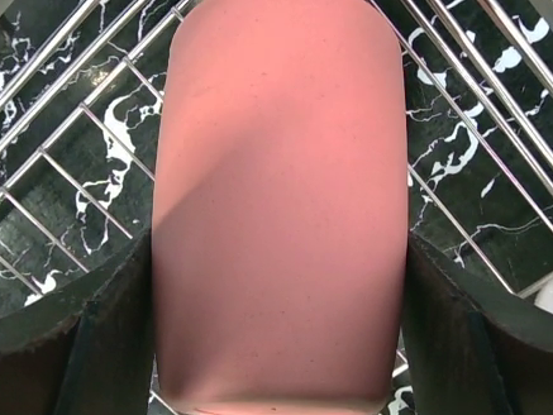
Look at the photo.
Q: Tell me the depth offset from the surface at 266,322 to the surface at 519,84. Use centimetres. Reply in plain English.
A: From the viewpoint, the surface at 519,84 is farther than the surface at 266,322 by approximately 11.4 centimeters.
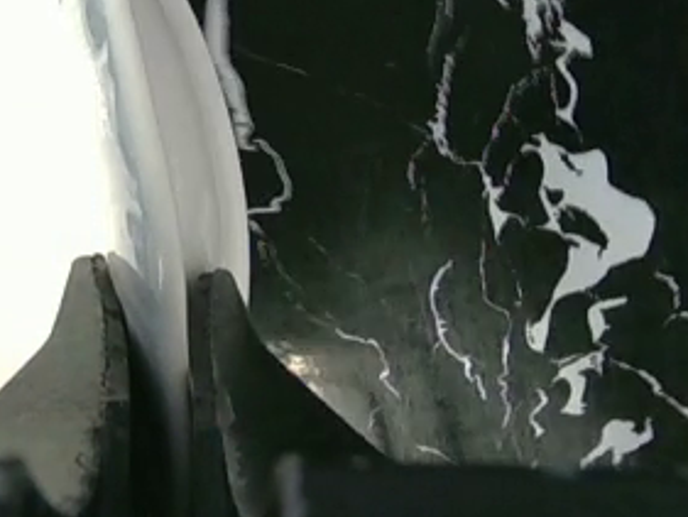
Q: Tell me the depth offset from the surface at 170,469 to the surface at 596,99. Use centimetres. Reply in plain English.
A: From the viewpoint, the surface at 596,99 is farther than the surface at 170,469 by approximately 14.5 centimeters.
